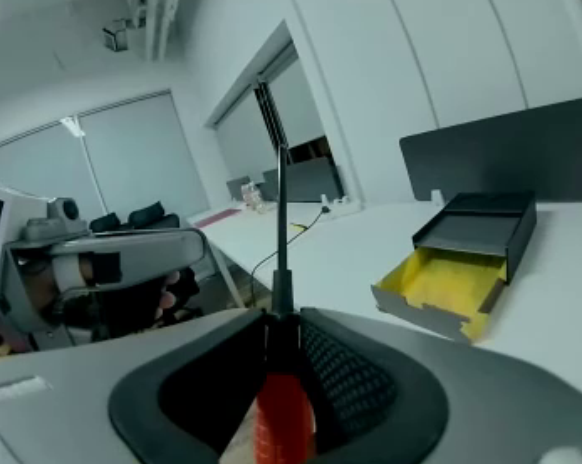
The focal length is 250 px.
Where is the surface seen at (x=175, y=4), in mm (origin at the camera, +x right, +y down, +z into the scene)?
(-1102, -2101, 1641)

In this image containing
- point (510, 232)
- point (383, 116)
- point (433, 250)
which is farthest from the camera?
point (383, 116)

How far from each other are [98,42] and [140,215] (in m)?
2.446

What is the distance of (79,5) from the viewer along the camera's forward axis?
5.701ft

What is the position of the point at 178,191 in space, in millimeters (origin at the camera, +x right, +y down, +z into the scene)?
(-1364, -459, 2871)

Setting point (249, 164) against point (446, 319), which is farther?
point (249, 164)

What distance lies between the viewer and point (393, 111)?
88.3 centimetres

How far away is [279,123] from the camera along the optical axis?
187.3cm

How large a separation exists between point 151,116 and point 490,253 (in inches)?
131.20

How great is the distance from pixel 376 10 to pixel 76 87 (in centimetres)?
333.0

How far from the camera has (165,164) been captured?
275.7cm

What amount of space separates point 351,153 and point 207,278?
2404 mm

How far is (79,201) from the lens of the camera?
92.10 inches

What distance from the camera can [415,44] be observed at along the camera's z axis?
0.673m

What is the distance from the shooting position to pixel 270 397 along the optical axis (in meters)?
0.117

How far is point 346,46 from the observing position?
0.885m

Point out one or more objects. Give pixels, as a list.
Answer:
- screwdriver (277, 427)

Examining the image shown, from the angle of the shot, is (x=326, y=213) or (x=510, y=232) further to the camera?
(x=326, y=213)
